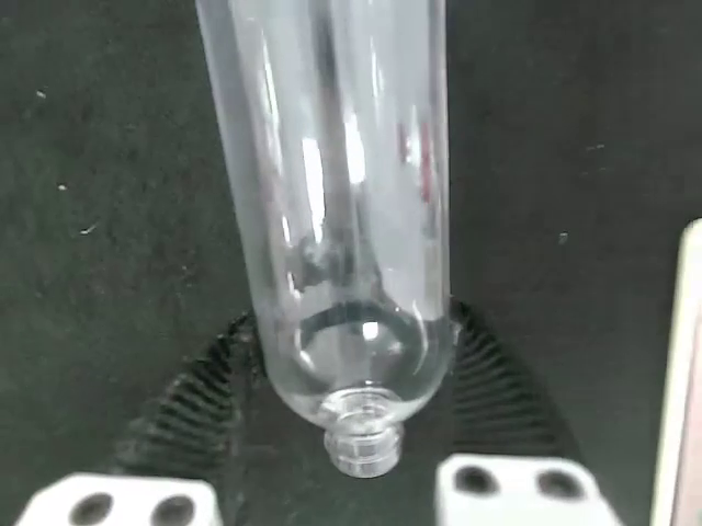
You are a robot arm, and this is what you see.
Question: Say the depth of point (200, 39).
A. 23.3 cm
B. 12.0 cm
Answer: B. 12.0 cm

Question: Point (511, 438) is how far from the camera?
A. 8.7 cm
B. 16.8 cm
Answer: A. 8.7 cm

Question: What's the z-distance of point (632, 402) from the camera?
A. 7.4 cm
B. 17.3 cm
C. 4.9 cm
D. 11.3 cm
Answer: B. 17.3 cm

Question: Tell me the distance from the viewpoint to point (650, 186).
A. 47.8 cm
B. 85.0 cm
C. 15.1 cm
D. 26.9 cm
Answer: C. 15.1 cm

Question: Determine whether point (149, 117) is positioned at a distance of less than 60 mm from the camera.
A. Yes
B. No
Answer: B. No

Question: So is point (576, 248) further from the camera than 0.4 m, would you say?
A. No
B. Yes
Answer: A. No

